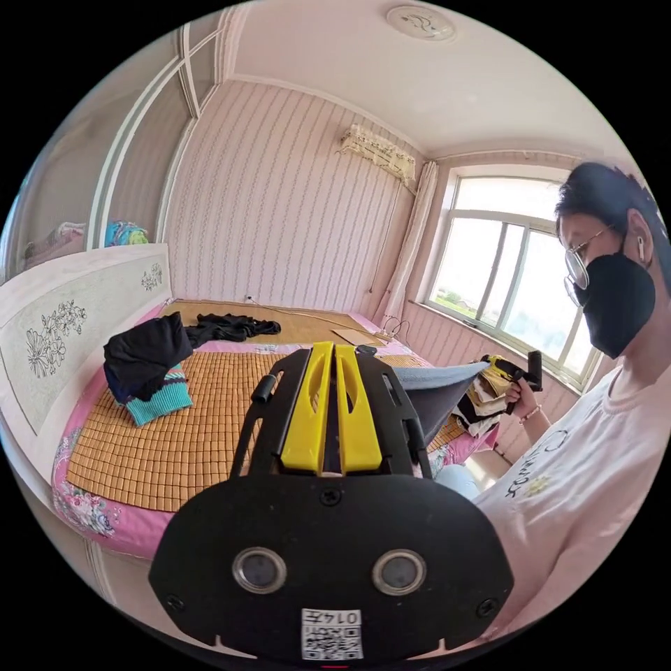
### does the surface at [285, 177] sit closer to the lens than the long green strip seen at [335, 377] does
long green strip not found

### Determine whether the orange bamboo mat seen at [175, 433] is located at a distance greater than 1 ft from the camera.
yes

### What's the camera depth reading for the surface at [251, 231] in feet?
5.2 ft

